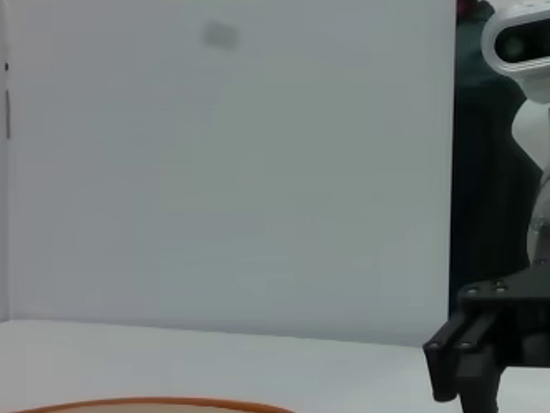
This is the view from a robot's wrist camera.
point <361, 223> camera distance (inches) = 32.4
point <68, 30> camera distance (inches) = 32.9
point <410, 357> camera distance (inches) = 30.8
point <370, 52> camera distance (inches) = 31.8
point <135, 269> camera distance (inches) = 33.8
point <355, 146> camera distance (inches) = 32.2
